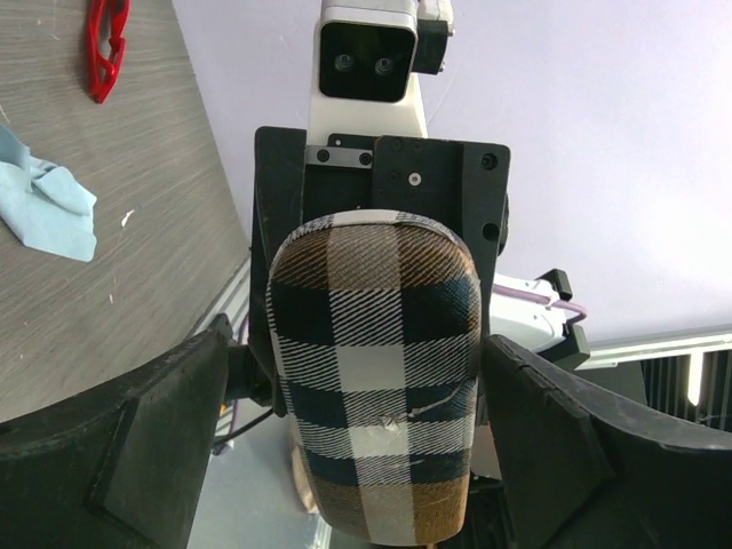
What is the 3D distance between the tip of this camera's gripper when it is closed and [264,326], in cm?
8.1

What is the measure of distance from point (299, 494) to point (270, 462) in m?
0.130

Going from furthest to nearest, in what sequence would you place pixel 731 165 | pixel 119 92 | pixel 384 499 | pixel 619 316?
pixel 619 316
pixel 731 165
pixel 119 92
pixel 384 499

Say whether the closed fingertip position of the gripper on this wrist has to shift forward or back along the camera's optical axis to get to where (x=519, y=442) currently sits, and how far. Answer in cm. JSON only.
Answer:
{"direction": "back", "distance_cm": 4.0}

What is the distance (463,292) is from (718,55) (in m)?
0.785

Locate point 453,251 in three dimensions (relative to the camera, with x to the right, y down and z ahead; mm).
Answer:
(22, -6, 127)

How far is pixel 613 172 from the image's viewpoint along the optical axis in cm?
75.4

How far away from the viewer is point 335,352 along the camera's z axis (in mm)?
133

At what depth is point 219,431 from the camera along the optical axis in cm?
60.2

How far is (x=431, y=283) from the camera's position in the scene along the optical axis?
0.124m

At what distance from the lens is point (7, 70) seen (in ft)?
1.210

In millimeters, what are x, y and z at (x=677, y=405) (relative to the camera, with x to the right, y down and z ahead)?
(2671, 1124, 4227)

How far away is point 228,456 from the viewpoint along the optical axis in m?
0.618

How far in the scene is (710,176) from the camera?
2.459ft

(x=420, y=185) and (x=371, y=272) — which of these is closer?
(x=371, y=272)

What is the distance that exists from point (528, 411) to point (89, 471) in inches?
3.21

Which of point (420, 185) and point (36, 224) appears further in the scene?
point (36, 224)

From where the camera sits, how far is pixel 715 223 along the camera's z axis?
77.8cm

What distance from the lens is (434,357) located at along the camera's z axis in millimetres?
134

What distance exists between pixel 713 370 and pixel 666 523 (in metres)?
4.445

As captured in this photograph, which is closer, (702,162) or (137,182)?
(137,182)

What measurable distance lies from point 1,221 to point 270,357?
268 mm

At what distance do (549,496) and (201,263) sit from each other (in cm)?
59.8

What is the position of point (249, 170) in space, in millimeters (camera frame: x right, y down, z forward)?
(-181, -161, 766)

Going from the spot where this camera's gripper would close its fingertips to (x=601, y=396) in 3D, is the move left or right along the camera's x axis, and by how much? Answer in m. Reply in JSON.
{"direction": "right", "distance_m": 0.048}

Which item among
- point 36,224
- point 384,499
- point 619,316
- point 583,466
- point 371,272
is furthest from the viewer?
point 619,316

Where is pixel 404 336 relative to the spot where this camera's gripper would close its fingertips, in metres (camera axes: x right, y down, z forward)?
(0.014, -0.002, -0.019)
